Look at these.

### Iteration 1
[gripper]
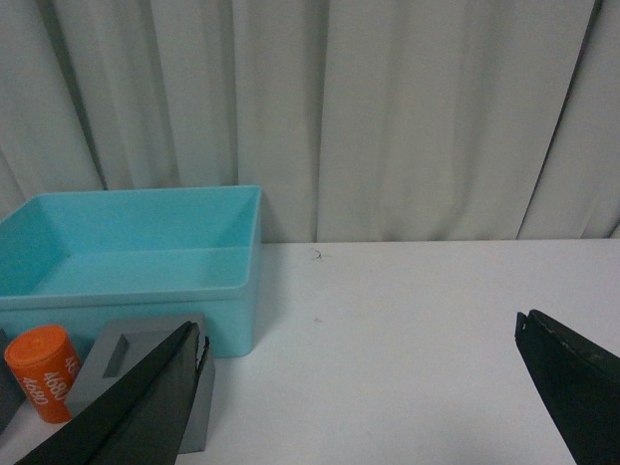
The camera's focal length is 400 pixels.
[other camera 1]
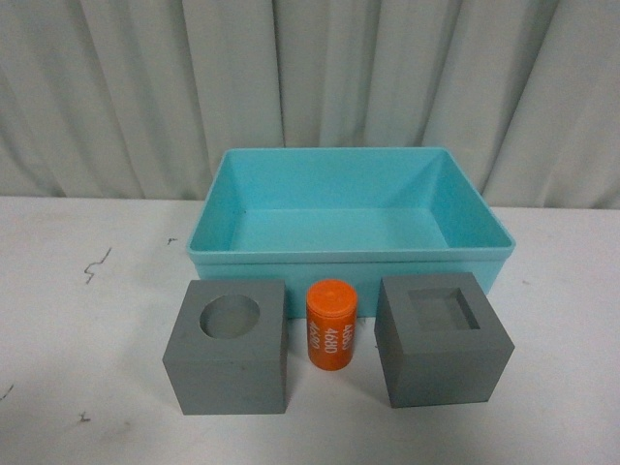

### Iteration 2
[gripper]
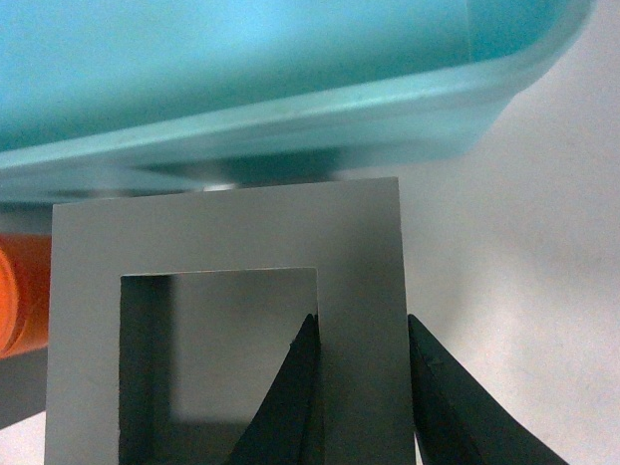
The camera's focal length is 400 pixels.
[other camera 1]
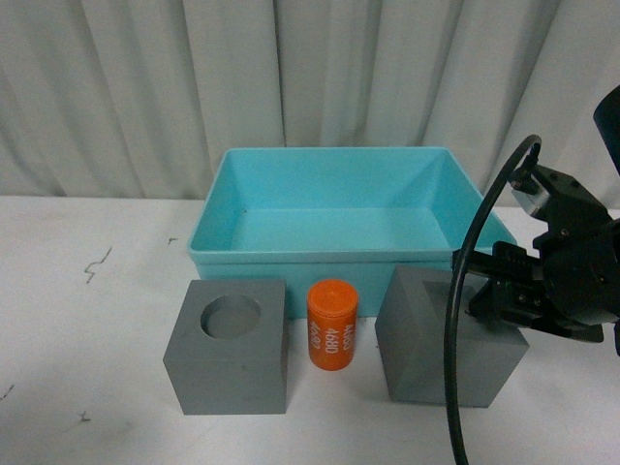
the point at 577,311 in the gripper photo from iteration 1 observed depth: 49.3 cm
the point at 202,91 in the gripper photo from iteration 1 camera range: 49.7 cm
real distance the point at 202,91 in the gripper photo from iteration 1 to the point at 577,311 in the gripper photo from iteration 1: 54.6 cm
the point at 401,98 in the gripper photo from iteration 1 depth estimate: 50.4 cm
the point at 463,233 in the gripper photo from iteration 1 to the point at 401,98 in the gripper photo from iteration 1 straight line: 25.1 cm
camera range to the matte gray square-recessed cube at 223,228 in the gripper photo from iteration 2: 9.5 cm
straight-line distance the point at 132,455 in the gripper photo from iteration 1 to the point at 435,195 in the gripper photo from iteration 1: 57.3 cm
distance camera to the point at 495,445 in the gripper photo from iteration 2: 6.0 cm
